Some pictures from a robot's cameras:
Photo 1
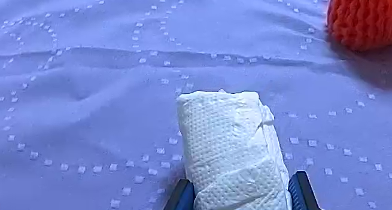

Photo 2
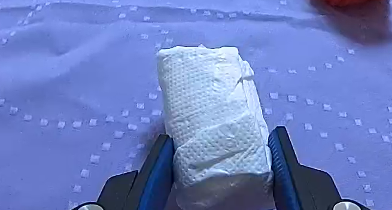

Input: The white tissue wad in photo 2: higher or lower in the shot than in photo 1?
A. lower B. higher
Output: B
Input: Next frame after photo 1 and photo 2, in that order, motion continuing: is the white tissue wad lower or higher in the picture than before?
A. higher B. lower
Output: A
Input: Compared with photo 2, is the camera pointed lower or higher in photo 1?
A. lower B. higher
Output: B
